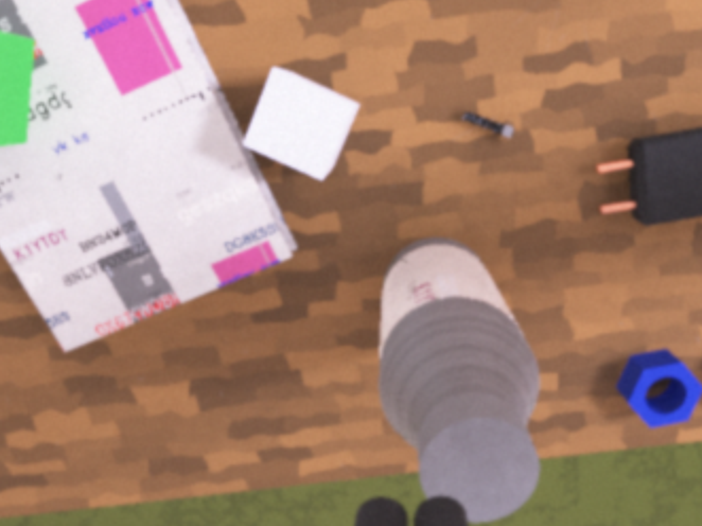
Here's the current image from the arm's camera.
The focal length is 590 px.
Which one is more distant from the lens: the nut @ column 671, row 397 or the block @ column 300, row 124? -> nut
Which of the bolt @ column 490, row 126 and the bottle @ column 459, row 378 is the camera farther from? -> bolt
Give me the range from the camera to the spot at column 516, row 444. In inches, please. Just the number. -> 5.6
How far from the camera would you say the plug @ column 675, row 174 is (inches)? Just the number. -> 9.9
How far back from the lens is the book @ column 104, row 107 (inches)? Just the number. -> 10.2
